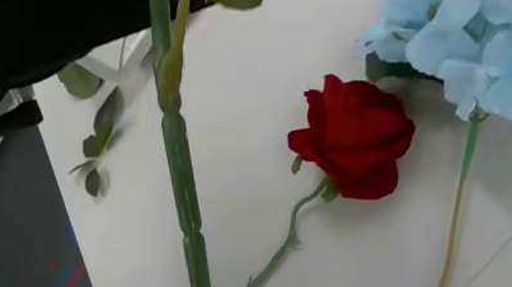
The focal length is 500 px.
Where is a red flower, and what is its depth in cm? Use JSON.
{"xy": [360, 137], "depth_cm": 35.9}
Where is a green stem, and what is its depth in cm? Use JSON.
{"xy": [290, 241], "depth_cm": 42.5}
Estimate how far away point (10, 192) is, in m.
2.467
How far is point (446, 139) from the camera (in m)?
0.364
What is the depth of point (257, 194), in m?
0.469
